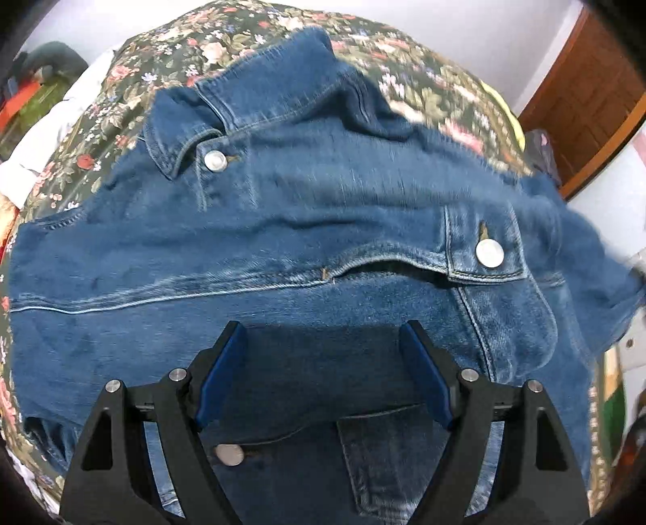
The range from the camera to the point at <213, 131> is 16.3 centimeters.
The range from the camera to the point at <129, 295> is 12.9 centimeters.
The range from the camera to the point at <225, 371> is 8.2 centimeters.
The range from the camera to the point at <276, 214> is 15.3 centimeters.
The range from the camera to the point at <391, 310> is 11.9 centimeters.
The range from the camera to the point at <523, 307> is 9.0 centimeters.
